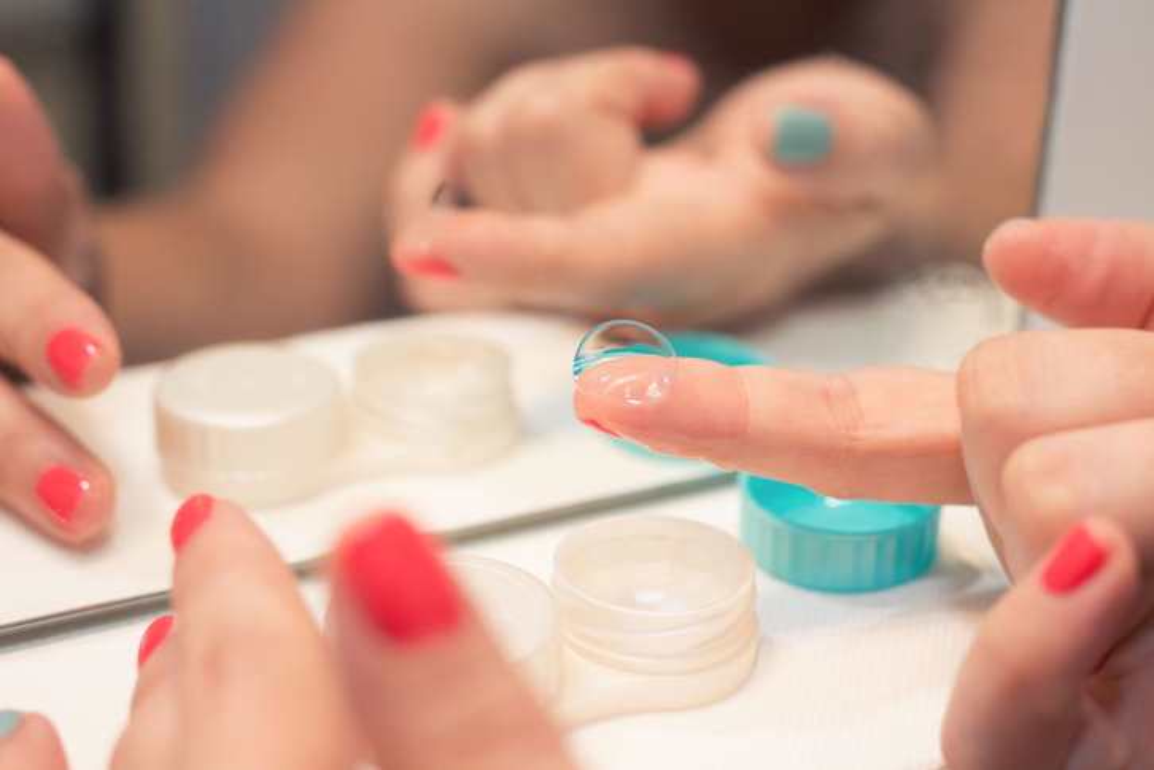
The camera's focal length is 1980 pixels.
* **estimated width of the transparent contact lens on fingertip at (x=625, y=347):** 1.4 cm.
* **the teal contact lens case lid at (x=835, y=538) longest visible dimension:** 2.9 cm.
